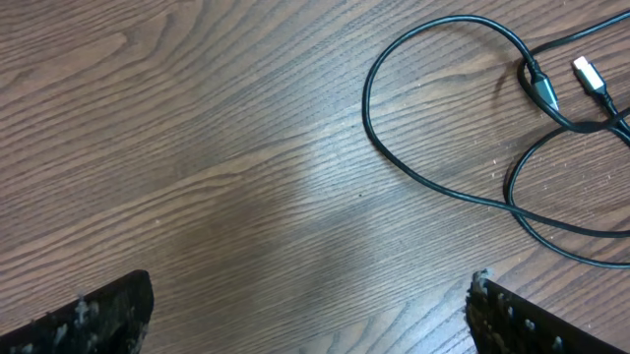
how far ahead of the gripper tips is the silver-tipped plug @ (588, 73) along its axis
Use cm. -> 19.2 cm
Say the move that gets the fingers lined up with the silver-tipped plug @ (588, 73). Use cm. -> 21.6 cm to the right / 3.6 cm up
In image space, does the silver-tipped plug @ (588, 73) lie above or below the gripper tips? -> above
